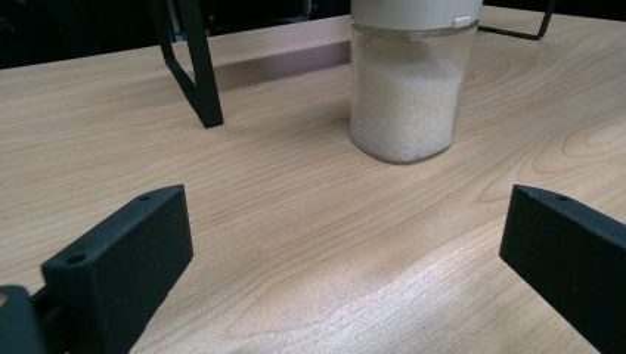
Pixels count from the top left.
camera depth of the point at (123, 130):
13.5 in
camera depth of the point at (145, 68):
20.2 in
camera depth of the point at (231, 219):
8.9 in
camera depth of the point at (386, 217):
8.8 in
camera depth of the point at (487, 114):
13.5 in
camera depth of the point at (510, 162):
10.6 in
